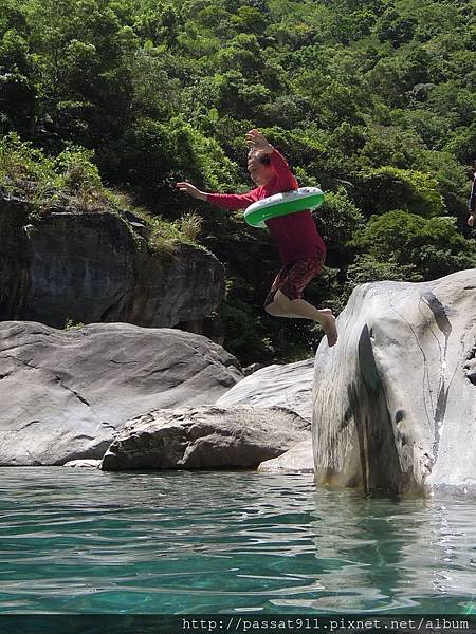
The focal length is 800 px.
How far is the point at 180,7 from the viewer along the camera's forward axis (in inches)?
2601

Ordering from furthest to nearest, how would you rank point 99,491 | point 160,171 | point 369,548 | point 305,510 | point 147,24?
point 147,24 > point 160,171 > point 99,491 > point 305,510 > point 369,548

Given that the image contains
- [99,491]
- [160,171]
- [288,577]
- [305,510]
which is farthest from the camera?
[160,171]

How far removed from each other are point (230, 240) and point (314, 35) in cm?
5208

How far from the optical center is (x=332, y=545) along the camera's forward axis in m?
3.18

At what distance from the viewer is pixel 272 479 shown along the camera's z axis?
259 inches

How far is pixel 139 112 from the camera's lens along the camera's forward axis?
30766 millimetres

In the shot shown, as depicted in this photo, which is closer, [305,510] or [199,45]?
[305,510]

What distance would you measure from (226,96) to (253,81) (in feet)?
19.9

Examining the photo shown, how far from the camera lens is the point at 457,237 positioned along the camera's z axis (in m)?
35.9

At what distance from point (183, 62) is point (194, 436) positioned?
4265 centimetres

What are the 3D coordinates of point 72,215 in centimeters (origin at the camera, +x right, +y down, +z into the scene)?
(-363, -224, 1761)

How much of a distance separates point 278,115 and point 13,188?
2669 centimetres

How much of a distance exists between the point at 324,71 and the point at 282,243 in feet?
178

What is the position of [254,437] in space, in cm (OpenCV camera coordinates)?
(17, 123, 816)

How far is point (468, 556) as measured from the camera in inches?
113

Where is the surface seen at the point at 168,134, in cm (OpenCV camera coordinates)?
(-247, -650, 2862)

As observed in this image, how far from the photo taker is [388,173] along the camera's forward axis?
134ft

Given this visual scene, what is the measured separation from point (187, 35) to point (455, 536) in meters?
56.8

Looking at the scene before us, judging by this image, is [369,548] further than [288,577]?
Yes

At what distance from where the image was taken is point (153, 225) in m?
20.4

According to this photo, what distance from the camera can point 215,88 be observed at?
1608 inches

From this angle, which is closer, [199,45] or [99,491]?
[99,491]
